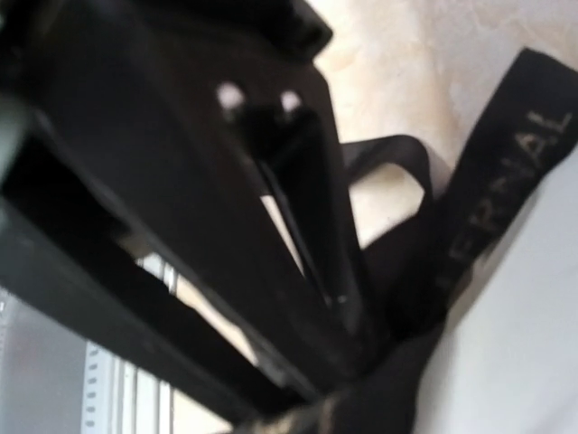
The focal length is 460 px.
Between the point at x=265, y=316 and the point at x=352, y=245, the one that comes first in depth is the point at x=265, y=316.
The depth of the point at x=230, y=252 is 6.3 centimetres.
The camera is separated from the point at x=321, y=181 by 9.4 centimetres.
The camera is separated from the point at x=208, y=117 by 6.1 centimetres.
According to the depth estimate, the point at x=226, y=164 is 6.1 centimetres from the camera.
